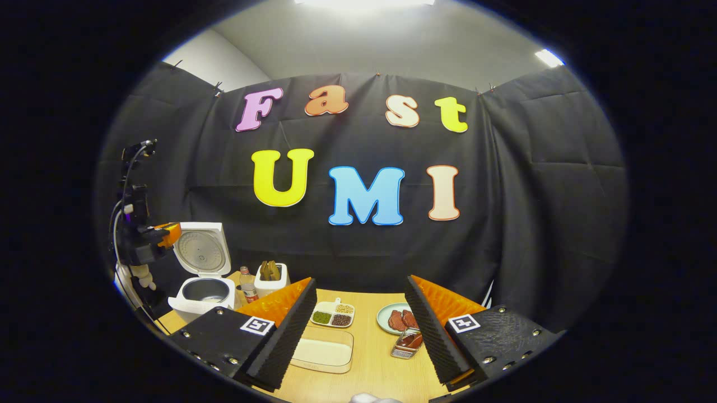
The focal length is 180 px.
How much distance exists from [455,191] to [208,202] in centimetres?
137.6

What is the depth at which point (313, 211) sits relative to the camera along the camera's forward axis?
812 mm

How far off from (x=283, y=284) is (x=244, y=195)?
56.4 cm

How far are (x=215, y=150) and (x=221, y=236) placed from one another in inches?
29.22

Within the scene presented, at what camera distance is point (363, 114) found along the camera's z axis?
825 mm

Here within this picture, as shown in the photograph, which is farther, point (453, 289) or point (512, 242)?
point (453, 289)

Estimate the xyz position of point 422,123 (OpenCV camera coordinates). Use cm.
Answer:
(34.0, -50.5, 84.3)

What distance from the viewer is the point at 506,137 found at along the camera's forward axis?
73.1 centimetres

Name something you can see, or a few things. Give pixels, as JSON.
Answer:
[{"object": "chopstick holder", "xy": [408, 344]}, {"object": "rice tray", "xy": [324, 354]}, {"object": "rice cooker", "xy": [203, 291]}]

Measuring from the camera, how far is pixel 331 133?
2.668 ft

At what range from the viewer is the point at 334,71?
0.896 meters

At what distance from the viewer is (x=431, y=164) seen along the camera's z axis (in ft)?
2.751

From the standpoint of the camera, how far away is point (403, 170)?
32.71 inches

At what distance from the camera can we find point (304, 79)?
32.03 inches

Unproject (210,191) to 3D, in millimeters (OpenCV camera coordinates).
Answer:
(-865, -90, 772)

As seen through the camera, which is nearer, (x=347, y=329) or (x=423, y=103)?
(x=347, y=329)

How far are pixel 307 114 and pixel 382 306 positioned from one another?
1095 millimetres

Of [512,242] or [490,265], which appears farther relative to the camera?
[490,265]
